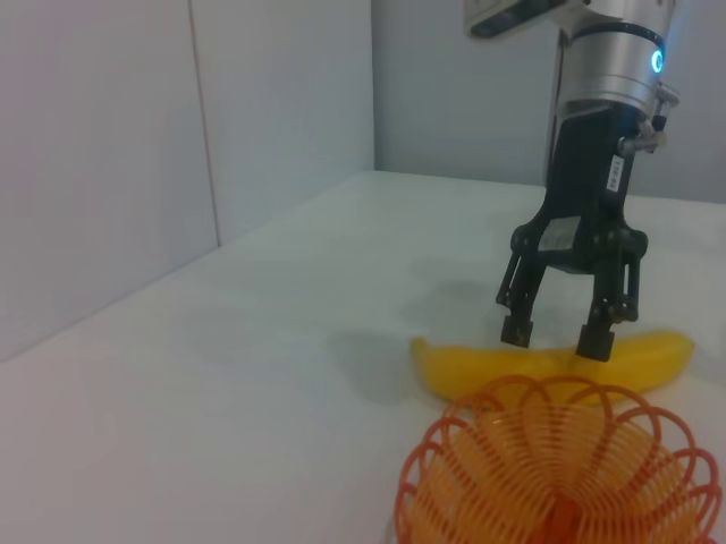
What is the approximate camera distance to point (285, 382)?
0.48 metres

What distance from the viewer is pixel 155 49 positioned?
60.5 cm

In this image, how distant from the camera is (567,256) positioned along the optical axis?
0.41 m

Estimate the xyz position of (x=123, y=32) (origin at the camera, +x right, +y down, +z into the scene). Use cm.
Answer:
(-19.0, -19.9, 57.1)

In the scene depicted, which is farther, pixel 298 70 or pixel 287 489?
pixel 298 70

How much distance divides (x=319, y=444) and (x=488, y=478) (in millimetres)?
110

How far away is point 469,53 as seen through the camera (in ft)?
3.05

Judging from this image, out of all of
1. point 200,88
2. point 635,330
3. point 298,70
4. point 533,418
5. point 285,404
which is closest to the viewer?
point 533,418

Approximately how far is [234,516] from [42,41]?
14.47 inches

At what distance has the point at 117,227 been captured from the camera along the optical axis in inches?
23.64

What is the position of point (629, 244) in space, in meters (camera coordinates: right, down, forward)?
(0.153, -0.017, 0.390)

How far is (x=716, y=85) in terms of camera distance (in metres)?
0.82

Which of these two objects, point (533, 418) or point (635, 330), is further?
point (635, 330)

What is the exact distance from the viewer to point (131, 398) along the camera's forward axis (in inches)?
18.52

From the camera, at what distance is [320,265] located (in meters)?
0.68

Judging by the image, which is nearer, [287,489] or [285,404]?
[287,489]

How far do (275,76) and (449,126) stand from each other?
30.5 centimetres

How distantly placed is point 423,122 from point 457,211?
216 millimetres

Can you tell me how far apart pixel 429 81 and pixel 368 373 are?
59.7 centimetres

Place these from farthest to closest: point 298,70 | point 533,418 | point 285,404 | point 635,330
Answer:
1. point 298,70
2. point 635,330
3. point 285,404
4. point 533,418

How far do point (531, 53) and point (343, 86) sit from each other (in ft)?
0.80

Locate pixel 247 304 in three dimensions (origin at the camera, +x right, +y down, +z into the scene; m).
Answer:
(-0.094, 0.025, 0.603)

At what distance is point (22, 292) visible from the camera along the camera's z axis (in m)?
0.53
